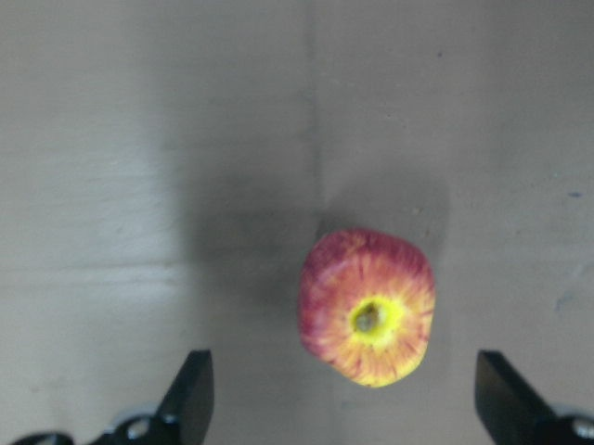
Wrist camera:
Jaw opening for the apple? 5.5 cm.
